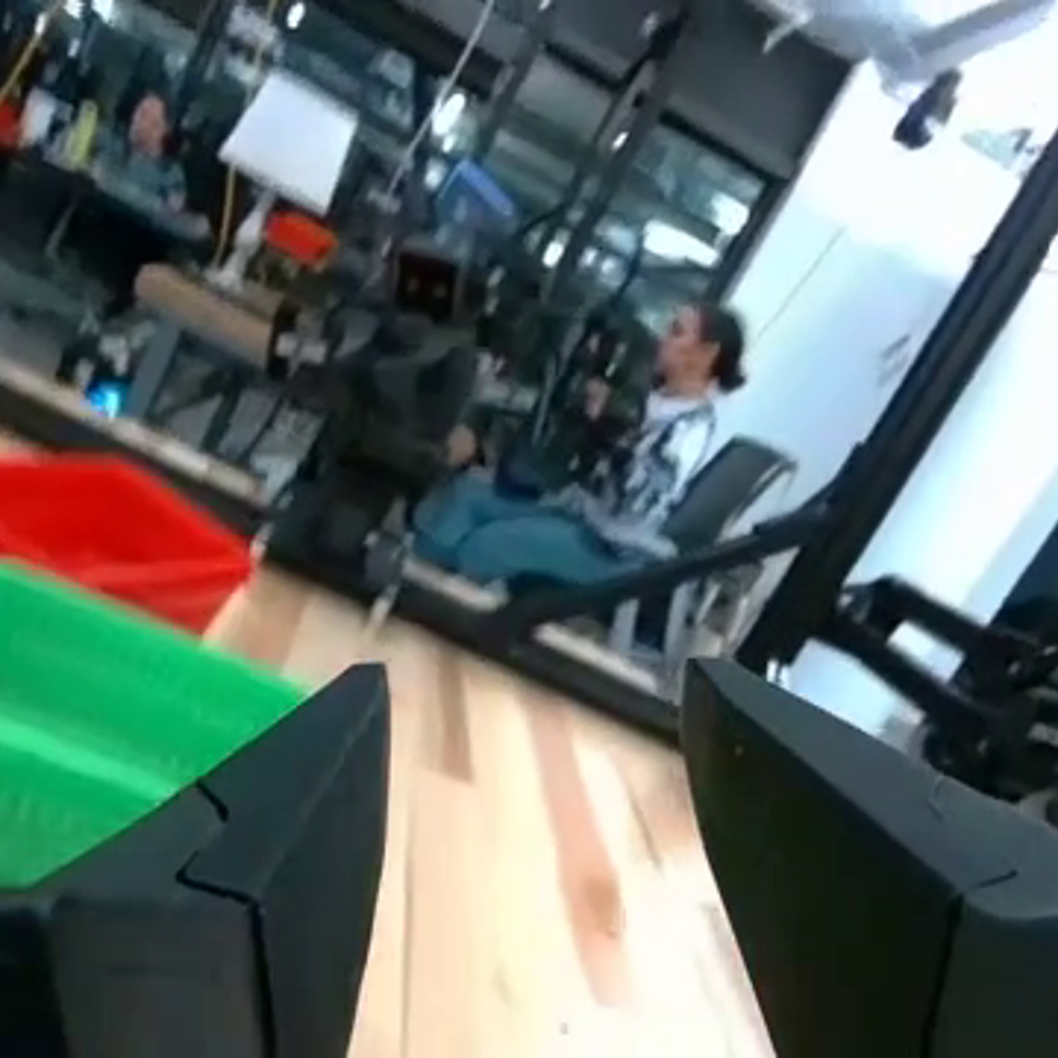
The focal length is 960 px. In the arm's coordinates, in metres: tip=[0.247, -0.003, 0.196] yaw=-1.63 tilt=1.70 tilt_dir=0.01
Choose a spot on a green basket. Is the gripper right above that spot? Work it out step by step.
Green basket: at (57, 709)
Going straight down, the gripper lands: below the picture
Error right in the picture ≈ -0.107 m
Error up in the picture ≈ 0.269 m
Picture right, in the arm's axes = (cos(yaw), sin(yaw)) = (cos(-1.63), sin(-1.63)) = (-0.059, -0.998)
Picture up, in the arm's axes = (-sin(yaw), cos(yaw)) = (0.998, -0.059)
Move = error right * picture right + error up * picture up = -0.107 * (-0.059, -0.998) + 0.269 * (0.998, -0.059) = (0.275, 0.091) m
New position = tip + move = (0.247, -0.003) + (0.275, 0.091) = (0.522, 0.088) m
Distance to move = sqrt(0.275^2 + 0.091^2) = 0.290 m
Lined up (within 0.02 m)? 0.290 >= 0.02, so no
